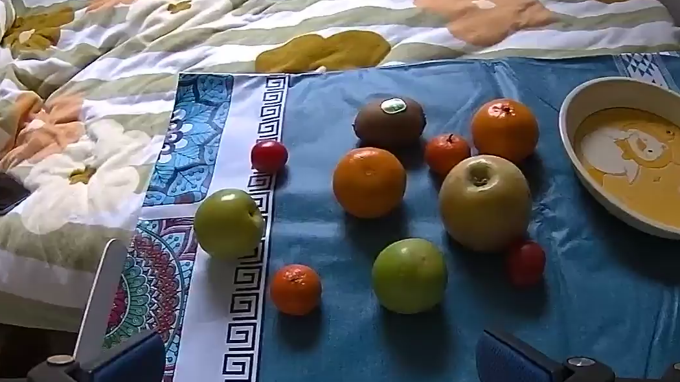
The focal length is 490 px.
**If the photo were a map with north at the top, would the green apple near <409, 270> be north of the large yellow-green apple near <484, 194>?
1) no
2) yes**
1) no

**If someone behind the camera can't find the green apple near <409, 270>, should I say check to the right or left of the small red fruit near <524, 261>?
1) right
2) left**
2) left

**Which way, left or right in the camera's view, would the small red fruit near <524, 261> move if kicked on the side turned away from the green apple near <409, 270>?
1) right
2) left**
2) left

**Is a small rightward camera yaw a good way to centre the large yellow-green apple near <484, 194>?
1) no
2) yes**
2) yes

